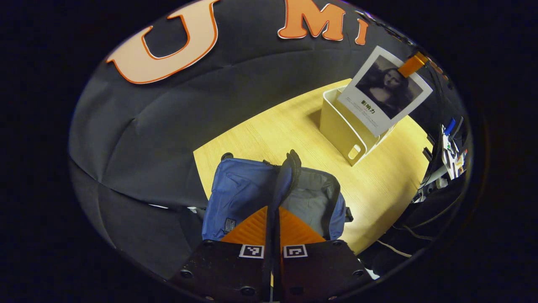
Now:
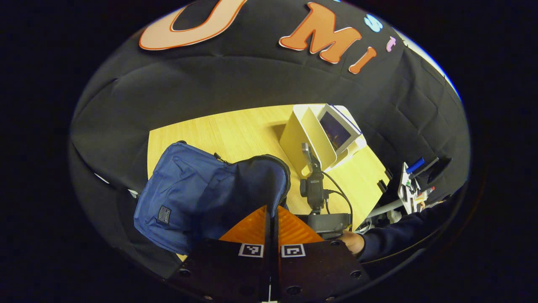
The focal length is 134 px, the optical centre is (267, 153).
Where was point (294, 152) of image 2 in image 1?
[335, 137]
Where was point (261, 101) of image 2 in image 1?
[288, 94]
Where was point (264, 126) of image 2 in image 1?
[300, 117]
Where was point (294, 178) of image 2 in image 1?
[342, 164]
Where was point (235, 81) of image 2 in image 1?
[256, 84]
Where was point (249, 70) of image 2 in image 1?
[264, 70]
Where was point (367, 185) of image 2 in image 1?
[413, 156]
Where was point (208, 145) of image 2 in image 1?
[253, 150]
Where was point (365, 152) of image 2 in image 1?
[405, 121]
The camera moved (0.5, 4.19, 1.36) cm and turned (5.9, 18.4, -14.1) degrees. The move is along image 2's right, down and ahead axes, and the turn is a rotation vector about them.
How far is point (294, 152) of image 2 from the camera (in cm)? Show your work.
Match in image 1: (335, 137)
Lens distortion: too large to triangulate
Depth ≈ 49.0 cm
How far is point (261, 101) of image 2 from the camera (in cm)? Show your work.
Match in image 1: (288, 94)
Lens distortion: too large to triangulate
Depth ≈ 61.7 cm
